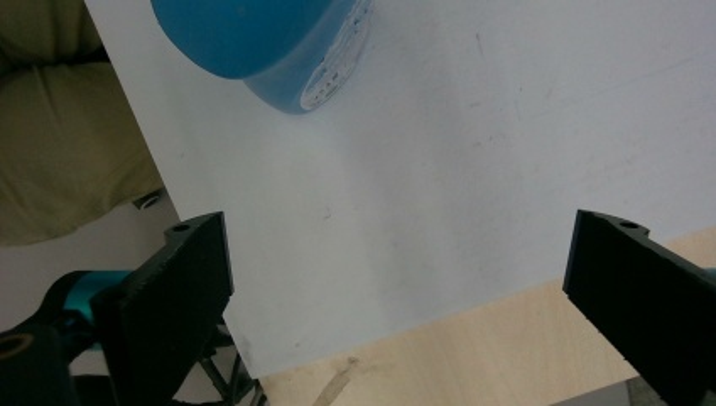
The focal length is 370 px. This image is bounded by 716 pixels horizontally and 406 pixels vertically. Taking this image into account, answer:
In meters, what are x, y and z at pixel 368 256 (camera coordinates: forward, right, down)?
(0.271, 0.008, 0.040)

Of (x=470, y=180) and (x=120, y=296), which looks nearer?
(x=120, y=296)

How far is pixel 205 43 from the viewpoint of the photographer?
0.10 metres

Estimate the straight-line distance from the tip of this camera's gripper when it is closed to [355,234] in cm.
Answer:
15.6

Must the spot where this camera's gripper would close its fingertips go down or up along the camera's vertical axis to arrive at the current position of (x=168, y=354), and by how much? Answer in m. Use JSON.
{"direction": "down", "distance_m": 0.023}

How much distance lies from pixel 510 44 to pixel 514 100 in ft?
0.12

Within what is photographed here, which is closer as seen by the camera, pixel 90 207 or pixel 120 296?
pixel 120 296

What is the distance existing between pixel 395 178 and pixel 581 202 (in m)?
0.14

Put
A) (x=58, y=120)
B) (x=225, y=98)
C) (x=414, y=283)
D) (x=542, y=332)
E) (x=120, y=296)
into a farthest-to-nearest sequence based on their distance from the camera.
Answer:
(x=58, y=120) → (x=542, y=332) → (x=414, y=283) → (x=225, y=98) → (x=120, y=296)

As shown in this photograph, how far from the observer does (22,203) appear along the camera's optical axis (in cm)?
35.8

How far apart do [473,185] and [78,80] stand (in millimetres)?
436

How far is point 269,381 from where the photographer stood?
298 millimetres

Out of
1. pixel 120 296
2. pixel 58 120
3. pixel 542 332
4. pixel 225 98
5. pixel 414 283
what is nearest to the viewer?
pixel 120 296

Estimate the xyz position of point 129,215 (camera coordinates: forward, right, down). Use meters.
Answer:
(1.012, -0.633, 0.037)

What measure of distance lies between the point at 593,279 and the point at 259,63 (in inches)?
4.20

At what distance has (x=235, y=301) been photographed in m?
0.27

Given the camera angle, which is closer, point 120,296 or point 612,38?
point 120,296

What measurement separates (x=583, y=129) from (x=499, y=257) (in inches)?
4.32

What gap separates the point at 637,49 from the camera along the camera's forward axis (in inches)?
9.93

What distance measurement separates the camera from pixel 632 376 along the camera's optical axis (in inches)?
12.36

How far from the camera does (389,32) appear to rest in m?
0.24

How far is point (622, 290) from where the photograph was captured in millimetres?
80

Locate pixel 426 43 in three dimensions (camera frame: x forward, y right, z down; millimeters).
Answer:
(247, 47, -108)

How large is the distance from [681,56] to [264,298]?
0.34 metres

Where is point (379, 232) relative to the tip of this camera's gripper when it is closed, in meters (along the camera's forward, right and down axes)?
(0.156, 0.007, 0.015)

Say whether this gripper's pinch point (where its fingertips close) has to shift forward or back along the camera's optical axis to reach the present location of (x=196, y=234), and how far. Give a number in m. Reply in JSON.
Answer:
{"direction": "back", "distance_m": 0.029}

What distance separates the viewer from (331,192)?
0.859 ft
